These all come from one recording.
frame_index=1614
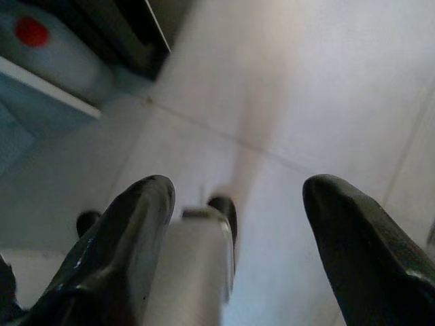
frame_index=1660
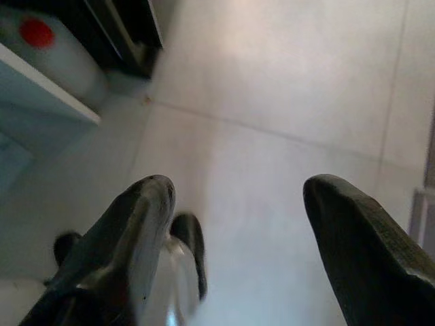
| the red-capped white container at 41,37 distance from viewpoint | 435 mm |
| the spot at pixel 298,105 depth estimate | 672 mm |
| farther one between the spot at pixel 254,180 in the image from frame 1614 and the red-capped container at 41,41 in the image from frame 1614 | The spot at pixel 254,180 in the image from frame 1614 |
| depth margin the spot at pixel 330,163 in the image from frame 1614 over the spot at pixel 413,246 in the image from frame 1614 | 555 mm |
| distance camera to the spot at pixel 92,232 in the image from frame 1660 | 66 mm |
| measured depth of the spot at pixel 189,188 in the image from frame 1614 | 629 mm |
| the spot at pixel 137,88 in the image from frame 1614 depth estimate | 664 mm |
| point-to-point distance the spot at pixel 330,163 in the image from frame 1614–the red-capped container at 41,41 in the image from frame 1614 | 601 mm |
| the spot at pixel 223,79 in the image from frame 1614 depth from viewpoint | 647 mm |
